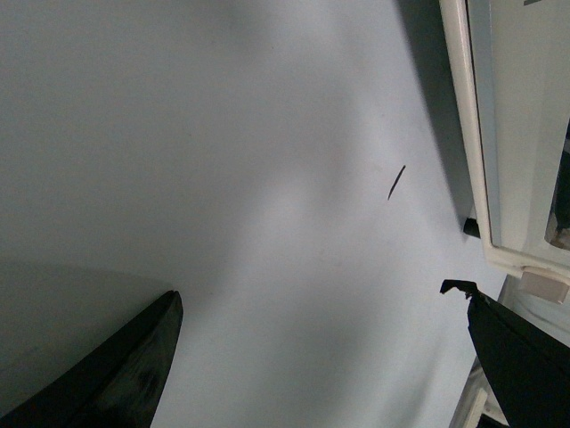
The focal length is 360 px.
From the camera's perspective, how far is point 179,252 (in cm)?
9.8

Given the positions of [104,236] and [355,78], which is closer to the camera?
[104,236]

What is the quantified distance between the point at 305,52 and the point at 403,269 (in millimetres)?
179

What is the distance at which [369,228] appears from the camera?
0.610 ft

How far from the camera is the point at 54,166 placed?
7.1 centimetres

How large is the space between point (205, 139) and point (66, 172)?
34 millimetres

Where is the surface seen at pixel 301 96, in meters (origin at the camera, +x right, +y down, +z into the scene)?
(0.006, -0.041, 0.118)

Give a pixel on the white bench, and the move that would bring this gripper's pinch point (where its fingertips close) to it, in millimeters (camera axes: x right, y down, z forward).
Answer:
(223, 134), offset (-26, -45, -3)

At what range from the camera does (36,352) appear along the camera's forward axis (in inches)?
3.06

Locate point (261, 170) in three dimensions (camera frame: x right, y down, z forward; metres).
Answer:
(-0.007, -0.015, 0.114)

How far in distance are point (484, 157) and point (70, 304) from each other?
20.5 centimetres

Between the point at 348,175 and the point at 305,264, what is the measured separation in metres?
0.043

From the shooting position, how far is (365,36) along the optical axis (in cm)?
13.6

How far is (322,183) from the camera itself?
0.142 m

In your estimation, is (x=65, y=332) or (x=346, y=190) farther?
(x=346, y=190)

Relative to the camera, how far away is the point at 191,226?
0.099 metres

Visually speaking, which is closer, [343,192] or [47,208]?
[47,208]

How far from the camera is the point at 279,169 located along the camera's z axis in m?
0.120
